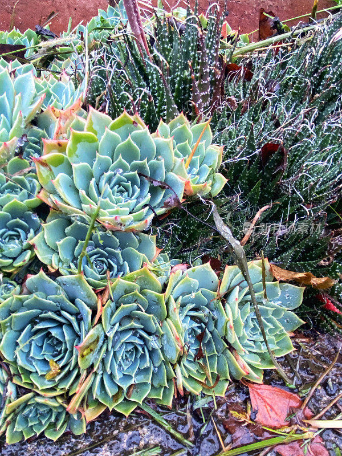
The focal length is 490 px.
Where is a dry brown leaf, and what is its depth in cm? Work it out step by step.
Location: (301, 277)
Endpoints: (271, 271), (332, 285)
Apparent size = sqrt((332 - 271)**2 + (285 - 271)**2) = 63 px
Actual size ~ 5.5 cm
Depth = focal length * actual size / apparent size = 490 * 5.5 / 63 = 42.8 cm
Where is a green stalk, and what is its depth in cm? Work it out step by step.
Location: (271, 40)
Endpoints: (232, 55), (316, 24)
Apparent size = sqrt((316 - 232)**2 + (55 - 24)**2) = 90 px
Actual size ~ 10.7 cm
Depth = focal length * actual size / apparent size = 490 * 10.7 / 90 = 58.3 cm
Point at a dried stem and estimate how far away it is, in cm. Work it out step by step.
Location: (244, 271)
Endpoints: (212, 203), (287, 382)
Apparent size = sqrt((287 - 212)**2 + (382 - 203)**2) = 194 px
Actual size ~ 15.0 cm
Depth = focal length * actual size / apparent size = 490 * 15.0 / 194 = 37.9 cm
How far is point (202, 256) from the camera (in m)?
0.445
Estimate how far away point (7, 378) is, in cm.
35.8
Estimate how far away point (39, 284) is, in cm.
36.9
